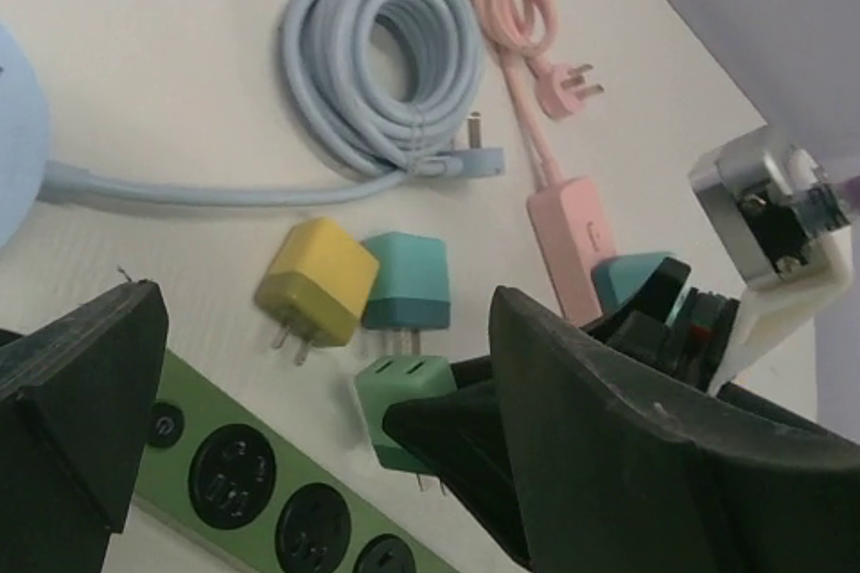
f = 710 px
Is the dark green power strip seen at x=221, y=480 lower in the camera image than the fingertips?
yes
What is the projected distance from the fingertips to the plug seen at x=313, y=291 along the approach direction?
8.0 cm
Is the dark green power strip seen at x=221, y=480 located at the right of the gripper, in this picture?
no
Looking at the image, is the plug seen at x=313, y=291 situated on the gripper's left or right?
left
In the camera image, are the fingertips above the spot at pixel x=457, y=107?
no
